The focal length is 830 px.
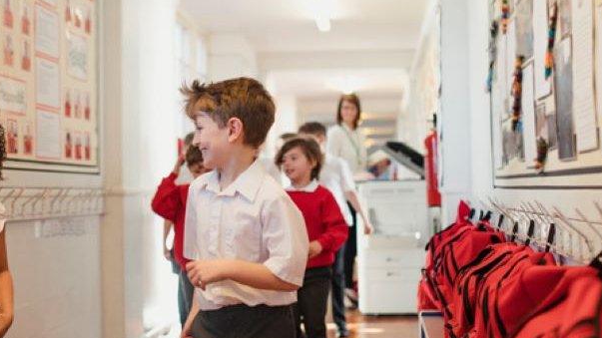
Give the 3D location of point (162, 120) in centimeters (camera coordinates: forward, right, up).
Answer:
(578, -97, 34)

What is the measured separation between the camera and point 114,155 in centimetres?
468

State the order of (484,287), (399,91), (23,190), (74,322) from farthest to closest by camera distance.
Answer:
1. (399,91)
2. (74,322)
3. (23,190)
4. (484,287)

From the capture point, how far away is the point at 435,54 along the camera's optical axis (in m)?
7.15

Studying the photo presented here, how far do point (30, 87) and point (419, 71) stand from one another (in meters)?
7.21

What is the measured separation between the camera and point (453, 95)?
413 cm

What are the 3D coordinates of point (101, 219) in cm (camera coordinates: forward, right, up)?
(460, -111, -28)

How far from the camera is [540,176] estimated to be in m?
2.34

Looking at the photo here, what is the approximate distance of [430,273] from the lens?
2886mm

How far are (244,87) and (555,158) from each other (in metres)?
0.82

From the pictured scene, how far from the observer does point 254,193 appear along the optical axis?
2.08 meters

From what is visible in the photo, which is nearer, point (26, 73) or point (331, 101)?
point (26, 73)

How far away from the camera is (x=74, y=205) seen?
13.5ft

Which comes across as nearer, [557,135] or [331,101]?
[557,135]

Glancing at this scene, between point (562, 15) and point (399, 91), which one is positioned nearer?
point (562, 15)

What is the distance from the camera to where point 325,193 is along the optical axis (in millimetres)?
3785

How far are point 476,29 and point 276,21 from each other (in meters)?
5.26

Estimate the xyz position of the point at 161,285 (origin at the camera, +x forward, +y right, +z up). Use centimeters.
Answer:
(562, -95, -79)

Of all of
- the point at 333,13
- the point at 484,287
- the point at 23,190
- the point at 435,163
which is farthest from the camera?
the point at 333,13

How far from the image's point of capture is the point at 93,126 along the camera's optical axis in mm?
4517

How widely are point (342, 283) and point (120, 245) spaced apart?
1.51 meters

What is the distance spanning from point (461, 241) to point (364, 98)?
47.8 ft

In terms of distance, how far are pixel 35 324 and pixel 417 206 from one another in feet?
11.6
